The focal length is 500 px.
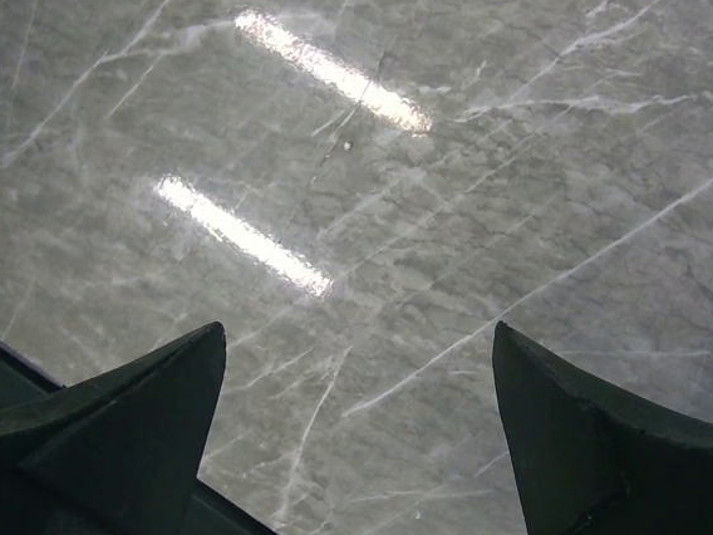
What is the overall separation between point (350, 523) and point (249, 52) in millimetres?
316

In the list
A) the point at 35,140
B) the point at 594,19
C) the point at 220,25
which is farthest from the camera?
the point at 35,140

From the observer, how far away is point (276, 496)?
13.53 inches

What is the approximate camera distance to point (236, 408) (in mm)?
341

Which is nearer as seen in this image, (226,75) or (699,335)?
(699,335)

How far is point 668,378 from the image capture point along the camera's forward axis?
284 mm

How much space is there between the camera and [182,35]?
1.036 feet

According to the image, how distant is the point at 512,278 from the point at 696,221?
0.349ft

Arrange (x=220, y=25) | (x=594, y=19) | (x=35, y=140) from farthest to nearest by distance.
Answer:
(x=35, y=140)
(x=220, y=25)
(x=594, y=19)

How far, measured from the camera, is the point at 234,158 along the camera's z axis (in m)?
0.32

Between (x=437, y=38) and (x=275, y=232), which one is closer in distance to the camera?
(x=437, y=38)

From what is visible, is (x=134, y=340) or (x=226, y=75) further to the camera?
(x=134, y=340)

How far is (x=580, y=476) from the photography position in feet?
0.27

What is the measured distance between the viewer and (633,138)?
0.27 meters

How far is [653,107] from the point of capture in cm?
26.9

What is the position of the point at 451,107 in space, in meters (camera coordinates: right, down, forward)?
(0.056, -0.094, 0.290)

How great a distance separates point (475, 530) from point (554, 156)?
0.24 m

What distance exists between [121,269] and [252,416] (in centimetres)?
13.6

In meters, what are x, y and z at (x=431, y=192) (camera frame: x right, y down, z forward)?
(0.045, -0.045, 0.298)

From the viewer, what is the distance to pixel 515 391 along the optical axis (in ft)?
0.40

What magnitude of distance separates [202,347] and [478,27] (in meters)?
0.25

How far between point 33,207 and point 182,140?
12.5cm

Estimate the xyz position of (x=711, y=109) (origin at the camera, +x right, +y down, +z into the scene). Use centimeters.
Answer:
(19.5, -8.7, 26.3)
